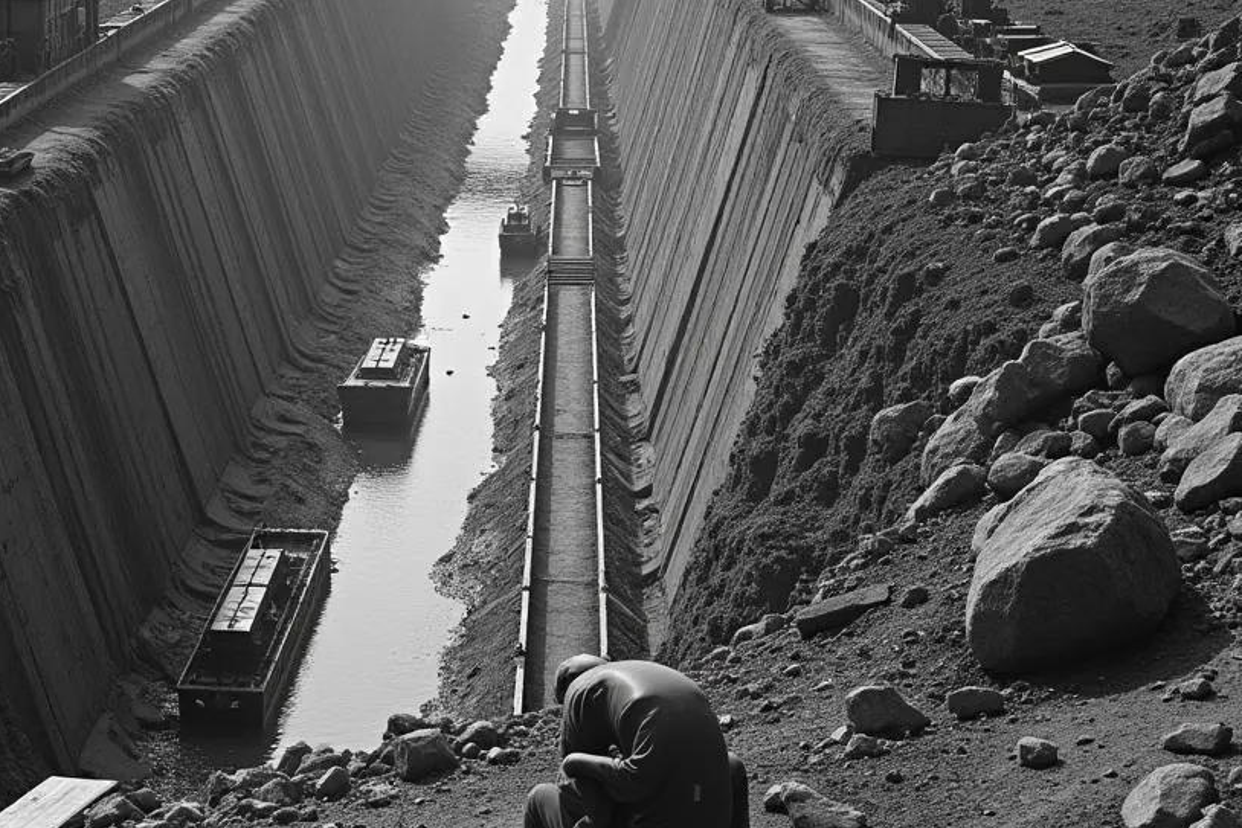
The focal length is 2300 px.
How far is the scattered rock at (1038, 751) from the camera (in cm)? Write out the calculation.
Edge pixels: (1014, 753), (1059, 753)
Actual size ≈ 31.6 cm
Apparent size = 1059 − 1014 = 45 px
Depth = focal length × actual size ÷ apparent size = 2300 × 31.6 ÷ 45 = 1615.1 cm
